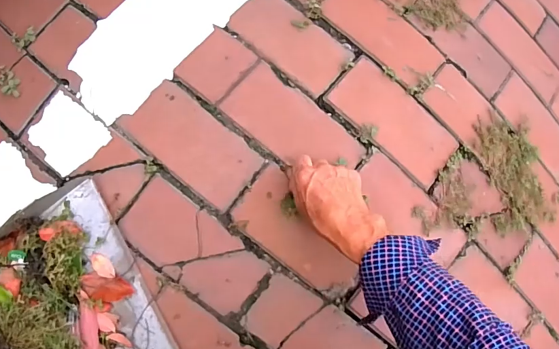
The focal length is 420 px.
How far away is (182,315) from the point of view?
1.814ft

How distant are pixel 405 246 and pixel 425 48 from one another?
0.38 meters

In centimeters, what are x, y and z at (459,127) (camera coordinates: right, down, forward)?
(29.6, -8.5, 64.5)

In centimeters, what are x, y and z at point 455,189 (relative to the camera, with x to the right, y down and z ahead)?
(28.4, 1.8, 63.6)

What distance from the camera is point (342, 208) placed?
0.50 metres

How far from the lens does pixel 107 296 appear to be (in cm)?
52.3

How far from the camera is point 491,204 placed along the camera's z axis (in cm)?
63.0

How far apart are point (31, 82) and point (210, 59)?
29.1 centimetres

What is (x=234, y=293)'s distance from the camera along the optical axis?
572 mm

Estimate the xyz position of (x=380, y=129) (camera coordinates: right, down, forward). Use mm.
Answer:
(152, -71, 621)

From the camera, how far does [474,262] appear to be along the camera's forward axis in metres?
0.62

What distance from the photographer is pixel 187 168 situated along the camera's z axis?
588mm

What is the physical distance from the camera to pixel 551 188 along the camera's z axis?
2.145ft

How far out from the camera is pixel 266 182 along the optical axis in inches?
23.16
